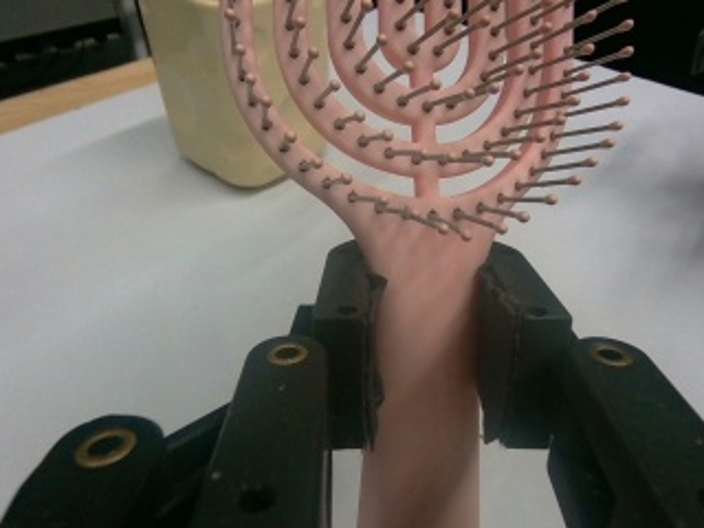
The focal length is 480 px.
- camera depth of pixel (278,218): 11 inches
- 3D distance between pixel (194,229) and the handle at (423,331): 8 inches
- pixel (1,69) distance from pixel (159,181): 77 inches
